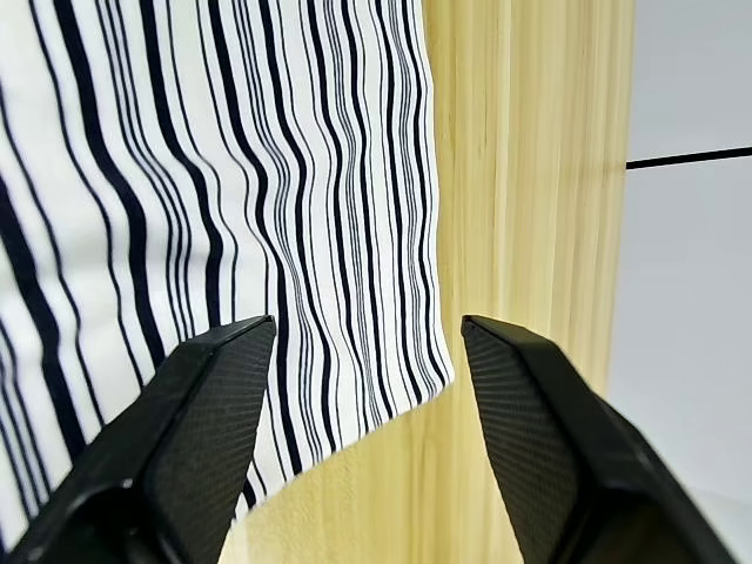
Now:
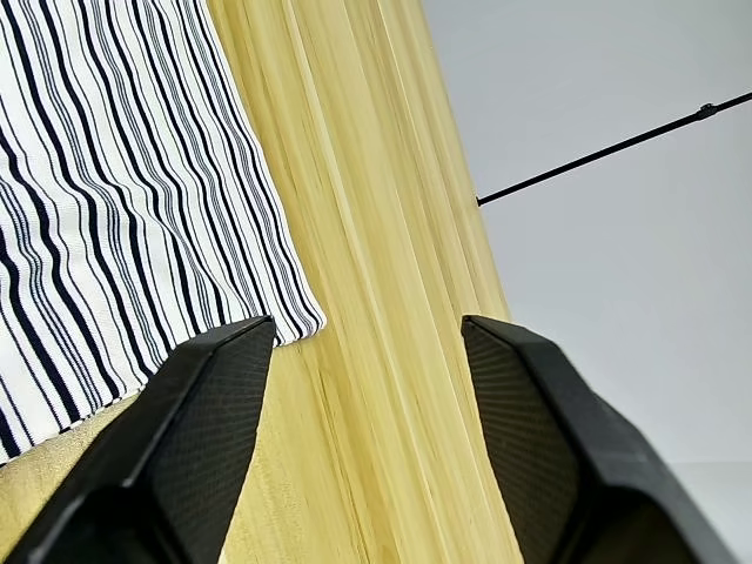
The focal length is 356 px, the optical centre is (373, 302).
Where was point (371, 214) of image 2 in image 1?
[528, 197]
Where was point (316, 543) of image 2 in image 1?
out of view
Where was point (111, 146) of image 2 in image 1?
[198, 74]
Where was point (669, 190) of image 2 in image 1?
out of view
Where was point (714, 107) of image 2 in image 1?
out of view
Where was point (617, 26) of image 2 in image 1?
out of view
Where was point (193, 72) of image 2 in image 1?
out of view
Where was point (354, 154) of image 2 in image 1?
[531, 99]
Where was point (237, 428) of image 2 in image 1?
on the gripper
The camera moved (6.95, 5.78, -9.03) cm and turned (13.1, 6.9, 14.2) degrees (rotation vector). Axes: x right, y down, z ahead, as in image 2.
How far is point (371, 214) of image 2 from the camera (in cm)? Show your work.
In image 1: (528, 197)
Lens distortion: small
Corrected for the turn = (528, 197) rotated by (-13.1, -6.9, -14.2) degrees = (456, 257)
Disparity in x = 456 - 371 = 85 px
Pixels from centre = 456 - 373 = 83 px
Depth = (focal length * move right - pixels from centre * move ahead) / disparity = (356 * 6.95 - 83 * (-9.03)) / 85 = (2474.2 - (-749.49)) / 85 = 3223.69 / 85 = 37.9 cm
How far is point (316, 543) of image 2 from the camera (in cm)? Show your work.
In image 1: out of view, so can't triangulate
Depth ~ 22.5 cm
